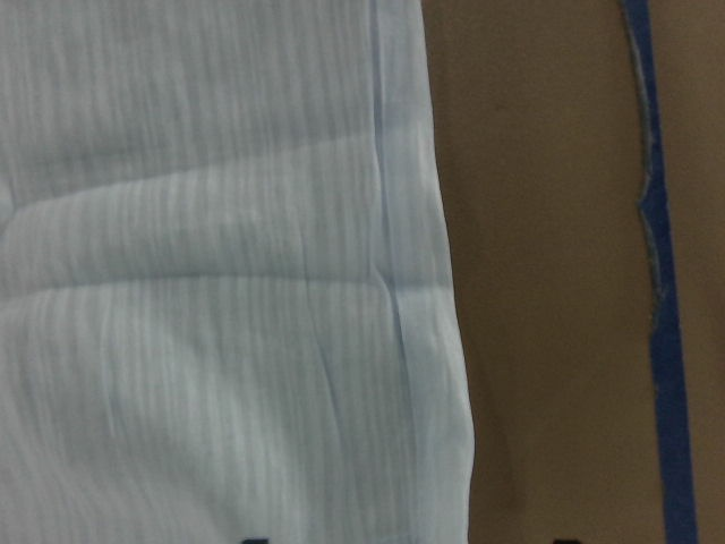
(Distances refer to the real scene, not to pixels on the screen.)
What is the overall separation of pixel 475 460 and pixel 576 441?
0.031 metres

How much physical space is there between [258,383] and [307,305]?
0.027 m

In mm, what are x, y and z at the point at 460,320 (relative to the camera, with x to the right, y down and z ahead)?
(29, 15, 156)

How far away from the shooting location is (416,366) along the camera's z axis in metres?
0.154

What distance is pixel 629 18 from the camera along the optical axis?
154 mm

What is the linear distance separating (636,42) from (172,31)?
0.136 meters

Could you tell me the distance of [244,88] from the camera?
0.502ft

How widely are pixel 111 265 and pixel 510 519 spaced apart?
140mm

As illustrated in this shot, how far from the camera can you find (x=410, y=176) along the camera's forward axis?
0.499 feet

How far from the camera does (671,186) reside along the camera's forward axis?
155 millimetres

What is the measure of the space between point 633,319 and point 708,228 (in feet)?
0.115

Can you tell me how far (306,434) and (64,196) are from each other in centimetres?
10.0

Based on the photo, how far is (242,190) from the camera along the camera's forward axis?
153mm

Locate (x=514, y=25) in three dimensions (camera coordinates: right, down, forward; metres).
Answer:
(0.044, -0.072, 0.154)

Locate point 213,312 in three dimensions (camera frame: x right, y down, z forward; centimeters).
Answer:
(-4.4, 1.2, 15.4)

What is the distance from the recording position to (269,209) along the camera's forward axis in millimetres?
153

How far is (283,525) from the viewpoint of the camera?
153mm

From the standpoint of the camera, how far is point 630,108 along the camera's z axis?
0.154 meters
